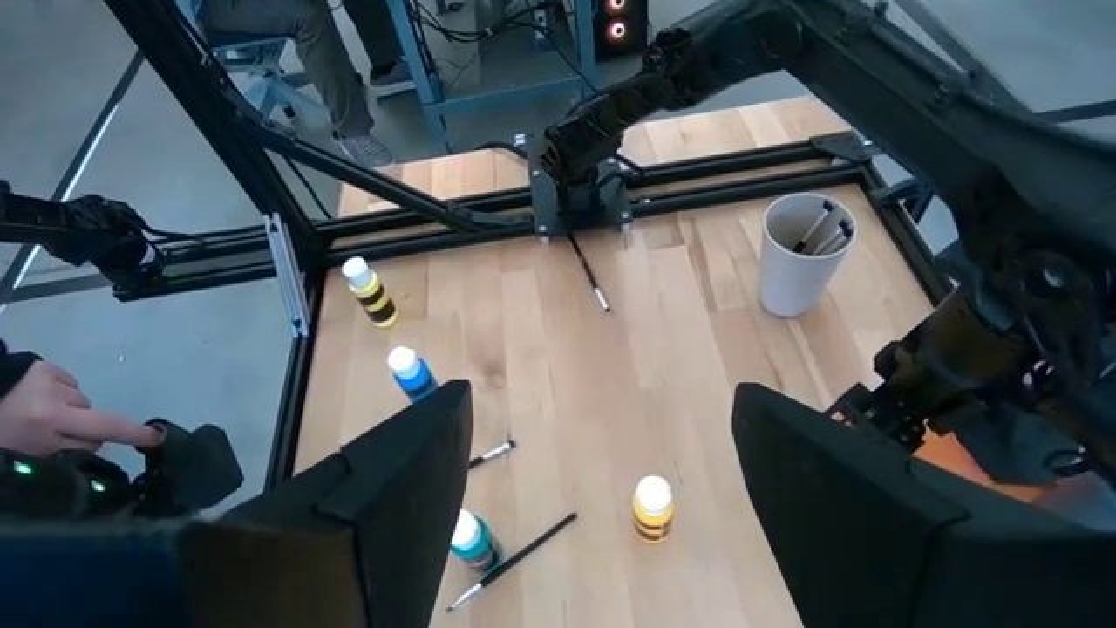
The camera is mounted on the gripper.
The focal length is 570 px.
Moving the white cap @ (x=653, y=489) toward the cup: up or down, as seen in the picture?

up

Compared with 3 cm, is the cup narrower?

nope

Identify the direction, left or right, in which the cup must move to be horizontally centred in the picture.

left

